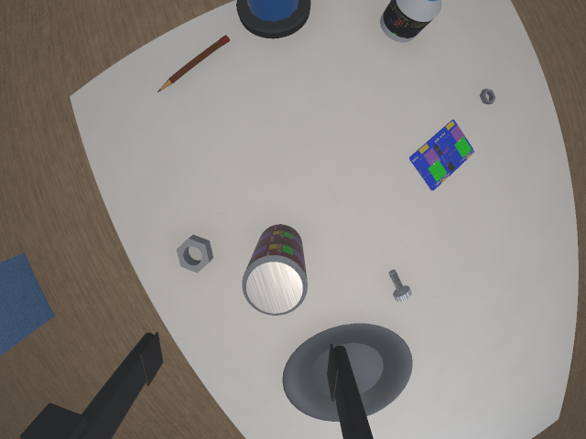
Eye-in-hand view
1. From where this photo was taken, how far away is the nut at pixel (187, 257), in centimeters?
35.7 cm
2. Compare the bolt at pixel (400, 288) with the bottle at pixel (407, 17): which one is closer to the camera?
the bottle
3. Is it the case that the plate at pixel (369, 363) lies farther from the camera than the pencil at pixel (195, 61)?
yes
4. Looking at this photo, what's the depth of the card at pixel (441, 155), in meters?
0.345 m
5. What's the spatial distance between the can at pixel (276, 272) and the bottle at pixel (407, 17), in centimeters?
29.2 cm
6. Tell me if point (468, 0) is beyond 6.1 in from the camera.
yes
